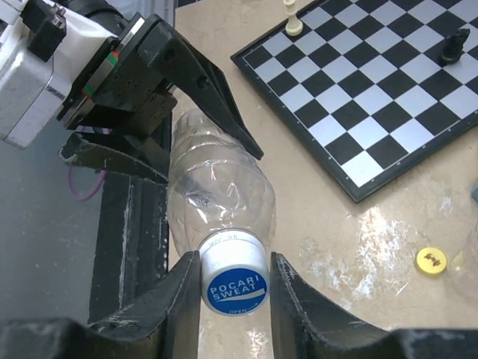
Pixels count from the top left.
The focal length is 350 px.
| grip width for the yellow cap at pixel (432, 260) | 2.9 cm |
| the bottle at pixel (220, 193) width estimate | 5.6 cm |
